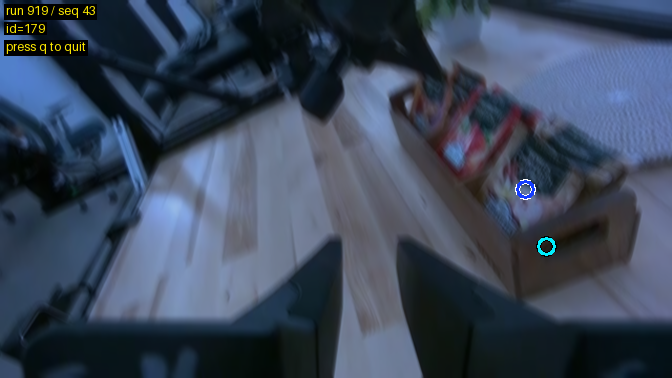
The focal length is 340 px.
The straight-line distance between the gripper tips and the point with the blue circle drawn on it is 161 millimeters.
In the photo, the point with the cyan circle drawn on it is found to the right of the gripper.
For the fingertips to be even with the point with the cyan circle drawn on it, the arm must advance 85 millimeters.
